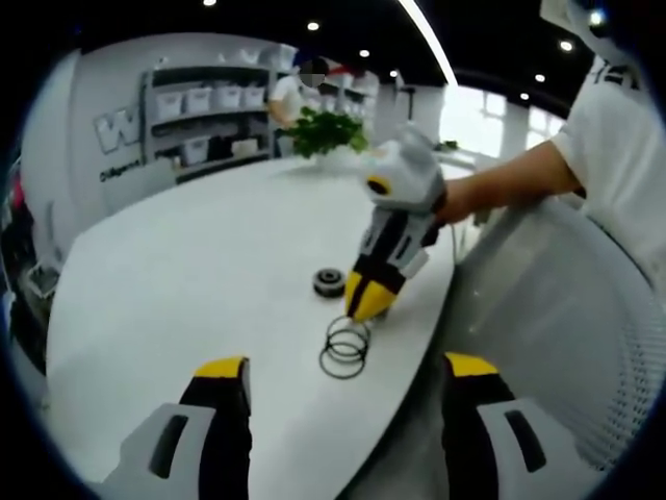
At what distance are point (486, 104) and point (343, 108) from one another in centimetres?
319.9

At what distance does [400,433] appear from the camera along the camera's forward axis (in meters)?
0.147

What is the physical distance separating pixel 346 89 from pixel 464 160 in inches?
88.94

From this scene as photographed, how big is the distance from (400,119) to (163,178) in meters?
4.759

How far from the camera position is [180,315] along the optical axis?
0.754 feet

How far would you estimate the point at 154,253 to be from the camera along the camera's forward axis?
0.345 metres

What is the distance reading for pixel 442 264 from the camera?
0.357 m

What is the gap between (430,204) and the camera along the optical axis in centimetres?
19.6

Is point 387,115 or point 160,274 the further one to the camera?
point 387,115

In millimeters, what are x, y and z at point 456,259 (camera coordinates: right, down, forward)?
(215, 7, 371)

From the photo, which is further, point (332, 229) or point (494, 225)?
point (332, 229)

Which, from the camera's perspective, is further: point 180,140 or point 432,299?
point 180,140

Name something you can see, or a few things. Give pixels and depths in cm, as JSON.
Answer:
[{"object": "table", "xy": [187, 271], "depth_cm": 30.7}]

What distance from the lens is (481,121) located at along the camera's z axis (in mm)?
3397

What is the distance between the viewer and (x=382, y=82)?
3.935 metres

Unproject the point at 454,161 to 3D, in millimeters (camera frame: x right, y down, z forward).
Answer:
(1652, -1364, 2695)

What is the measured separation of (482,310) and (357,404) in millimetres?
179

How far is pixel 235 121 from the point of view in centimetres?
222.0
